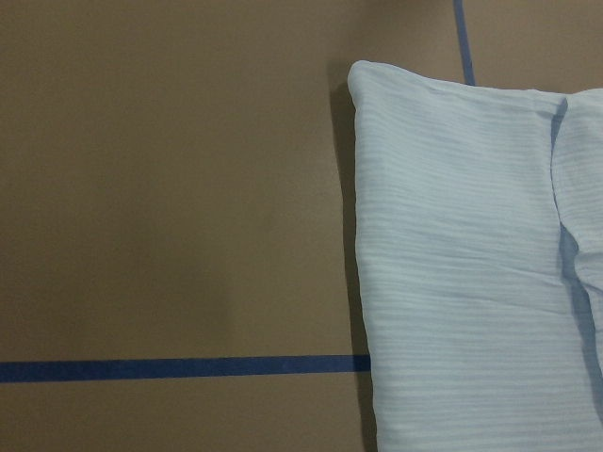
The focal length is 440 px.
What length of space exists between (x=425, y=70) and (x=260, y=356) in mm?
258

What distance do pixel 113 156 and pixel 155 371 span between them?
0.127 meters

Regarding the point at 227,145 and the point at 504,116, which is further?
the point at 504,116

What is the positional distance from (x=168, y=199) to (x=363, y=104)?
14.9cm

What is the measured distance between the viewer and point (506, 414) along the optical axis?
28.4 centimetres

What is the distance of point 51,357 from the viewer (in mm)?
221

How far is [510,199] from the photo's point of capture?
33.8cm

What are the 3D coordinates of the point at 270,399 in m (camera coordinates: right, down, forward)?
(-0.017, 0.096, 0.246)

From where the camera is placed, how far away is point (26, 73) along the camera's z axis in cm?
26.0

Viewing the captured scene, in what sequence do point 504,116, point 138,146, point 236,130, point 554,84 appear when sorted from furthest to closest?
point 554,84, point 504,116, point 236,130, point 138,146

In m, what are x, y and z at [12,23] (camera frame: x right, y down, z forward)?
(-0.177, -0.126, 0.267)

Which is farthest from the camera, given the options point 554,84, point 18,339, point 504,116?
point 554,84

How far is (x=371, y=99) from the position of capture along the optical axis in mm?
314

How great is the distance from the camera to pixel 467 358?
0.287 m

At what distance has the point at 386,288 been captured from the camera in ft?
0.925

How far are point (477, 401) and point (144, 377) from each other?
0.204m

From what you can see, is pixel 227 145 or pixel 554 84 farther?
pixel 554 84

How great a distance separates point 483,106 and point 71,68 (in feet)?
1.003

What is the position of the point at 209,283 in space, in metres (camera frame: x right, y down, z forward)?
(-0.054, 0.032, 0.254)

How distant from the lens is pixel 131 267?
0.245 m

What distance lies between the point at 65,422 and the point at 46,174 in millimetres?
133

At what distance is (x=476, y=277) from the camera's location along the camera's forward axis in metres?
0.307

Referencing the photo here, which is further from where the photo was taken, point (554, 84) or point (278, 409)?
point (554, 84)
